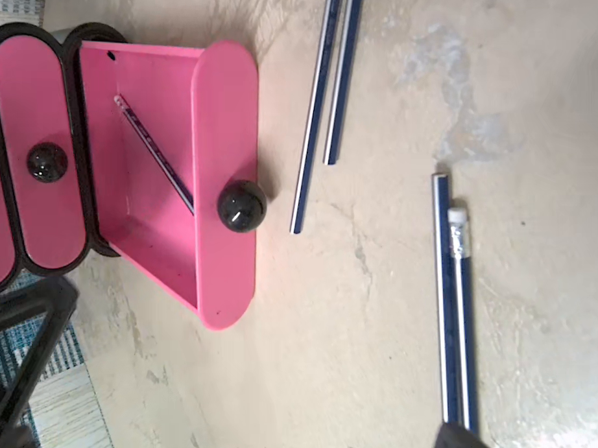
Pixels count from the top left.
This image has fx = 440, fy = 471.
Width-wise, the shiny black ball knob at [242, 201] comes in at 3.0 centimeters.
